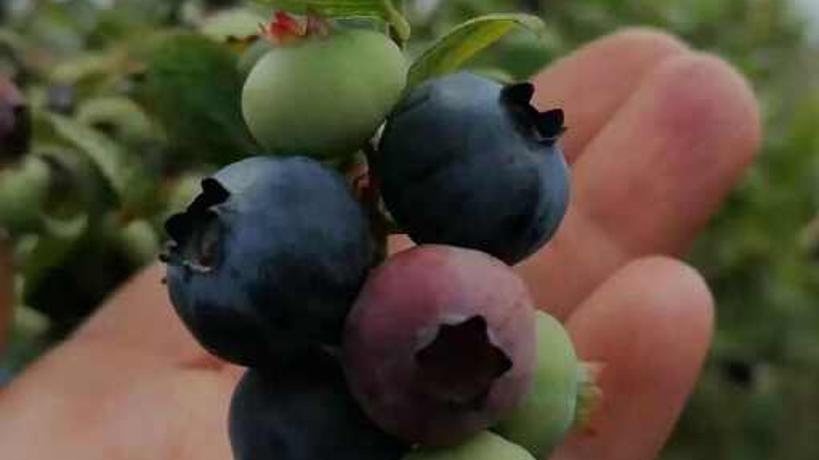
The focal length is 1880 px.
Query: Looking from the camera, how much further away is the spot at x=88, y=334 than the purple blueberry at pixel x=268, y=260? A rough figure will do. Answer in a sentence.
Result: From the camera, the spot at x=88, y=334 is more distant than the purple blueberry at pixel x=268, y=260 by 121 mm.
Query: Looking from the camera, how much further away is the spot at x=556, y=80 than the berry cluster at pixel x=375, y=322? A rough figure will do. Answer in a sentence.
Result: From the camera, the spot at x=556, y=80 is more distant than the berry cluster at pixel x=375, y=322 by 139 mm.
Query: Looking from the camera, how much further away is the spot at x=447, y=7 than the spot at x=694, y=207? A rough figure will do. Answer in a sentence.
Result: From the camera, the spot at x=447, y=7 is more distant than the spot at x=694, y=207 by 47 mm.
